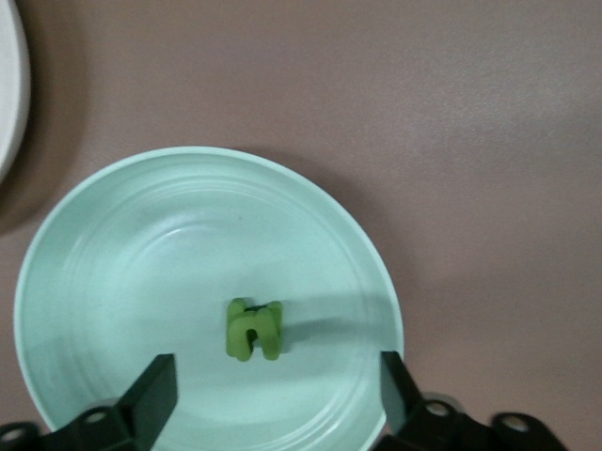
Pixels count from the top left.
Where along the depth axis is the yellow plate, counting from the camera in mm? No yellow plate visible.
Locate the pale green plate with one point. (114, 272)
